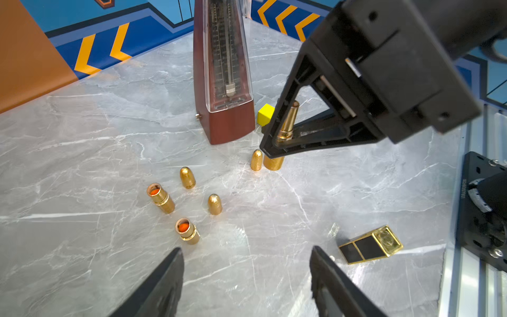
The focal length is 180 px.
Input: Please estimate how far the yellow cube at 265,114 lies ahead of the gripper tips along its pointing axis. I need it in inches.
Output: About 10.5in.
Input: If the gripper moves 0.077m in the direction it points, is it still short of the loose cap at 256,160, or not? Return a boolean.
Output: True
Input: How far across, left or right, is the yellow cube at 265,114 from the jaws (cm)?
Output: Right: 3.3cm.
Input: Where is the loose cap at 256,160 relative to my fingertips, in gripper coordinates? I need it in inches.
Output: Right: 0.5in / down: 1.8in / forward: 7.3in.
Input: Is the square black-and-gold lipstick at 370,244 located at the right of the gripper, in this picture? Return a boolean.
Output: True
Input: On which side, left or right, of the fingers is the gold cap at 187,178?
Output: Left.
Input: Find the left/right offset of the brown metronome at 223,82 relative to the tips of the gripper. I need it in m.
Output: Left: 0.036m.
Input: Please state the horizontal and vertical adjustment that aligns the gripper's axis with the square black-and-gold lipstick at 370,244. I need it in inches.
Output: Right: 5.1in / down: 3.0in.
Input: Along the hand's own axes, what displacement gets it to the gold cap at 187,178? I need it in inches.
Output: Left: 3.4in / down: 2.2in / forward: 6.0in.
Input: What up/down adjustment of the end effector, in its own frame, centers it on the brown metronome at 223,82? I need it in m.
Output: Up: 0.059m.
